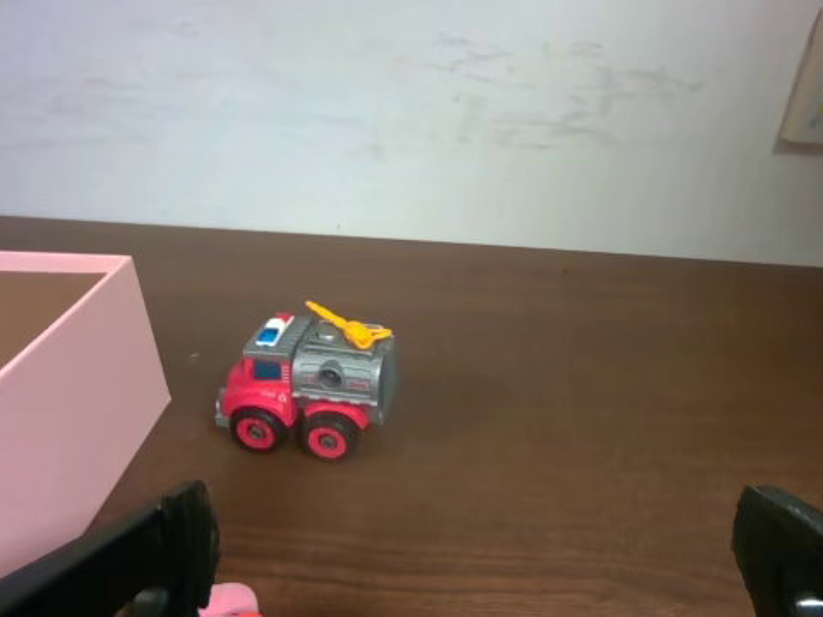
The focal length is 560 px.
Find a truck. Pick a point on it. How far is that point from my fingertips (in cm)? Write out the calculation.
Where the fingertips would meet: pixel (480, 510), depth: about 9.5 cm
Truck: pixel (309, 386), depth: about 30.9 cm
Ahead = object depth - fingertip depth = 30.9 - 9.5 = 21.4 cm
Right of the fingertips: about -9.6 cm
Down from the fingertips: about 1.0 cm
Distance = sqrt(ahead^2 + right^2 + down^2) = sqrt(21.4^2 + (-9.6)^2 + 1.0^2) = 23.5 cm
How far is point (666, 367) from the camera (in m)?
0.45
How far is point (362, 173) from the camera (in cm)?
59.6
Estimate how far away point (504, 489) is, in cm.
31.7
